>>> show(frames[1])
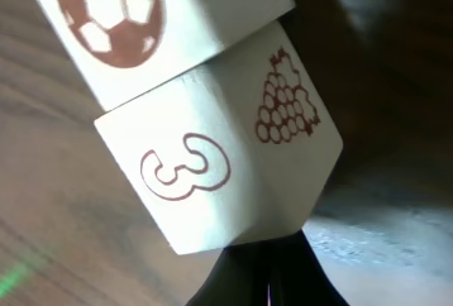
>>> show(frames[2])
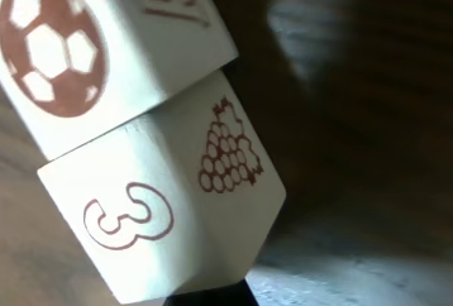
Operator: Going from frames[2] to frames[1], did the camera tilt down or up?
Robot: Down.
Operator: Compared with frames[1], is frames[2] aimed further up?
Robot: Yes.
